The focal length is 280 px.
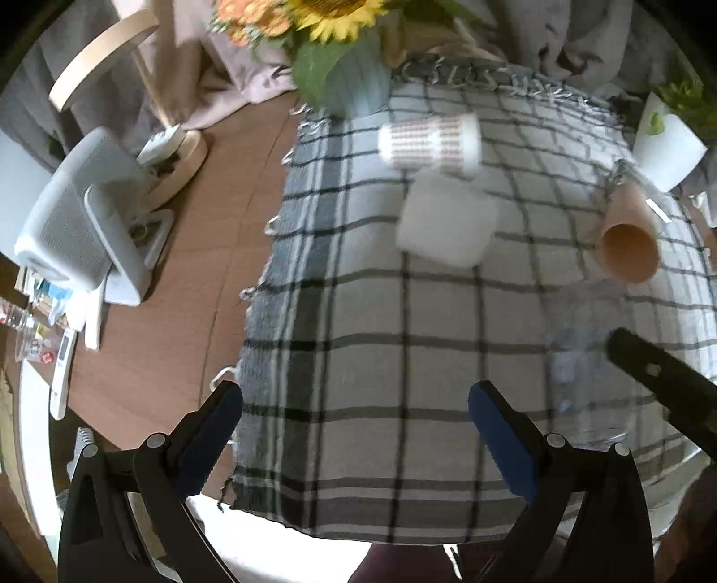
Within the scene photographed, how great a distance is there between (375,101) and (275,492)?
447 millimetres

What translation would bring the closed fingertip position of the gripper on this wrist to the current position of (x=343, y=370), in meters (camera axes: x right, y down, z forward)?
(-0.008, 0.013, 0.068)

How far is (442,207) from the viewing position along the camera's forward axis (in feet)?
0.549

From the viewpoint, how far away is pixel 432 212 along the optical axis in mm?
169

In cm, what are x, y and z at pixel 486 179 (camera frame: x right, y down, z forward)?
(13.9, -13.2, 24.6)

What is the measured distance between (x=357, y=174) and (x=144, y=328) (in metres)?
0.294

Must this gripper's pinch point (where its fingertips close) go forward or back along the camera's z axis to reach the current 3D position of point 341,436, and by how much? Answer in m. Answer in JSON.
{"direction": "forward", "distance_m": 0.050}

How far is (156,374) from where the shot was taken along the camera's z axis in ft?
0.741

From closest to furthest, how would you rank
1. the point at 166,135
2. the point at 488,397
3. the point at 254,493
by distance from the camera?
the point at 488,397 < the point at 254,493 < the point at 166,135

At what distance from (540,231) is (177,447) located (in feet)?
0.987

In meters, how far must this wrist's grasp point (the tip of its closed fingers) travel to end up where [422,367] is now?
0.078

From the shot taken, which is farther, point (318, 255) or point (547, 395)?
point (318, 255)

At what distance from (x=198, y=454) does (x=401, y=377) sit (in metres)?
0.148

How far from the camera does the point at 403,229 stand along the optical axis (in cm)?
18.2

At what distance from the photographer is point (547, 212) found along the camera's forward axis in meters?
0.222

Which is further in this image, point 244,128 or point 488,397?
point 244,128

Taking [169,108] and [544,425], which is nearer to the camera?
[544,425]

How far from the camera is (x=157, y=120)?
0.365 meters

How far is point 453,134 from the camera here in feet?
0.648

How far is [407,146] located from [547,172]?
0.183 m

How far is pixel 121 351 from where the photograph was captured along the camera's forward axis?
0.244 meters

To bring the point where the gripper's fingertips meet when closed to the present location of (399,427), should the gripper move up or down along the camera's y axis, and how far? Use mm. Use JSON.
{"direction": "down", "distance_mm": 51}

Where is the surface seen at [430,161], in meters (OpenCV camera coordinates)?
(0.069, -0.132, 0.223)

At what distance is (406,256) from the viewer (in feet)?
0.734

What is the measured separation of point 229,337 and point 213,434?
0.163 meters

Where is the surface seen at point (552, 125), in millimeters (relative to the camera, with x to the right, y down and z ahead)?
(303, -275, 273)

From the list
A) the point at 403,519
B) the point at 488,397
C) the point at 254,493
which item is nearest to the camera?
the point at 488,397
